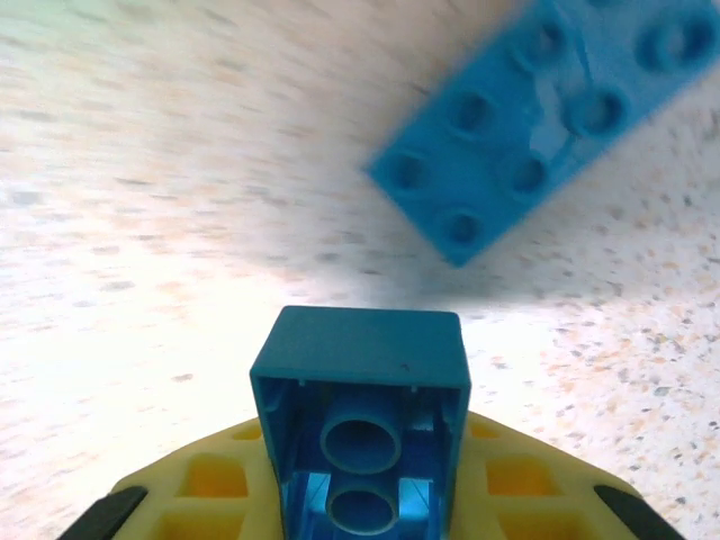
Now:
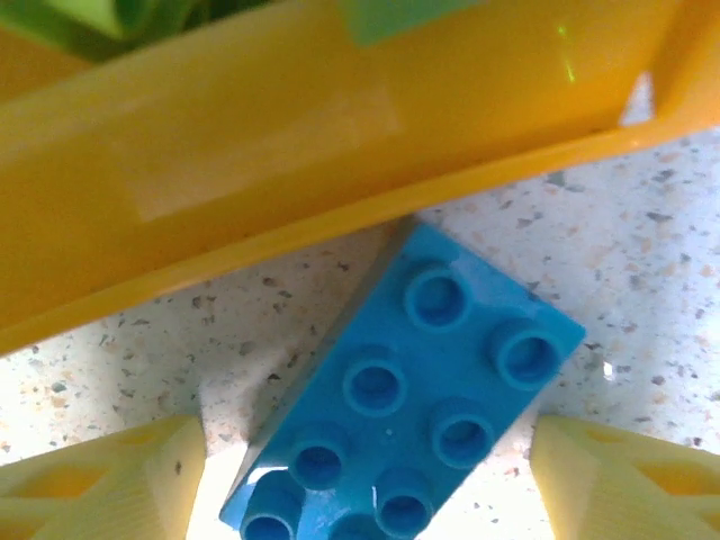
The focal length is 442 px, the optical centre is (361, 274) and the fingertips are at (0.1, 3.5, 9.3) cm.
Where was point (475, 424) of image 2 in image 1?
[616, 100]
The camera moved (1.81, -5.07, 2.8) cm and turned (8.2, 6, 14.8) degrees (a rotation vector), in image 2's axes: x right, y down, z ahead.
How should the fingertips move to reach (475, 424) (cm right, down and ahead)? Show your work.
Same point in image 1: (616, 100)
Lens distortion: small
Without the rotation = (616, 100) rotated by (-8.2, -6, -14.8) degrees = (508, 128)
Parallax in y = 128 - 424 = -296 px
Pixels from centre = 128 - 274 = -146 px
Depth = (focal length * move down - pixels from centre * move ahead) / parallax = (442 * (-5.07) - (-146) * 2.8) / (-296) = (-2240.94 - (-408.8)) / (-296) = -1832.14 / (-296) = 6.2 cm
Right of the camera = (x - centre x) * depth / focal length = (475 - 361) * 6.2 / 442 = 1.6 cm
Down from the camera = (y - centre y) * depth / focal length = (424 - 274) * 6.2 / 442 = 2.1 cm
Offset = (right, down, depth) - fingertips = (1.6, 2.1, 6.2) - (0.1, 3.5, 9.3) = (1.5, -1.4, -3.1) cm
Between the fingers? no
